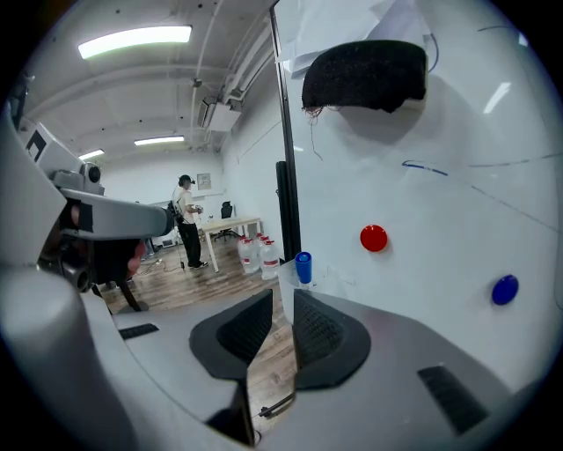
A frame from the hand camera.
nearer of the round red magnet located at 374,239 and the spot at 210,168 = round red magnet located at 374,239
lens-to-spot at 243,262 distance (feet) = 7.0
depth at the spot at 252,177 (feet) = 8.3
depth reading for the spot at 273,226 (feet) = 7.4
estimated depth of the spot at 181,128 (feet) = 8.7
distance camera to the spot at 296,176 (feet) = 0.7
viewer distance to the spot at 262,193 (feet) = 7.7
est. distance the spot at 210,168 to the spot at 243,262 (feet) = 11.6
